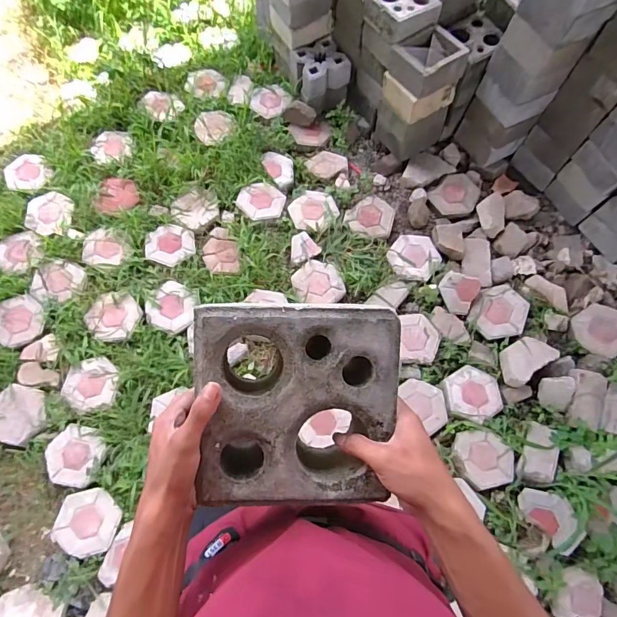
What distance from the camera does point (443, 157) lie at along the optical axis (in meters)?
1.897

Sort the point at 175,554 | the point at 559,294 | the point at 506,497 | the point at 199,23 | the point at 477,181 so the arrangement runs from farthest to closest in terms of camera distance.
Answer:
1. the point at 199,23
2. the point at 477,181
3. the point at 559,294
4. the point at 506,497
5. the point at 175,554

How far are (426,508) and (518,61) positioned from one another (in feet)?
5.379

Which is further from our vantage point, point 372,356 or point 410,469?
point 372,356

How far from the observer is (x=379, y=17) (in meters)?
1.609

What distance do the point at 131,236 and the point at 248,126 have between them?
2.344ft

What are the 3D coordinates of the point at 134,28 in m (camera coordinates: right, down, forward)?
(-0.874, -1.380, 2.115)

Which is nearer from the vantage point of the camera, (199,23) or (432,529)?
(432,529)

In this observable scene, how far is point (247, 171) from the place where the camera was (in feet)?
5.991

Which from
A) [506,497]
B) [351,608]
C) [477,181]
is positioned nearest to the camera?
[351,608]

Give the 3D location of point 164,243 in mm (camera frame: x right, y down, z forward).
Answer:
(-589, -257, 1666)

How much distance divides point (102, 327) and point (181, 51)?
1.435 m

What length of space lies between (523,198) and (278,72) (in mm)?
1249

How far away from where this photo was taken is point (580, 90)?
5.077ft

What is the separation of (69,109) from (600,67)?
6.775ft

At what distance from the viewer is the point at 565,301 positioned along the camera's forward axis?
1.658m

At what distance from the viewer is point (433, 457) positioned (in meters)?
0.381

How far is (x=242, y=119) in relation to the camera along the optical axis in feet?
6.317

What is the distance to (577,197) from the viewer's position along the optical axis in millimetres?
1739

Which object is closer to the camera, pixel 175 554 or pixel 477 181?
pixel 175 554

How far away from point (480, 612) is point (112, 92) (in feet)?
7.219

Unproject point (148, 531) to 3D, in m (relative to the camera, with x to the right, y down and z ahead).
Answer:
(-0.143, 0.200, 0.348)

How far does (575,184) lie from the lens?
5.641 feet
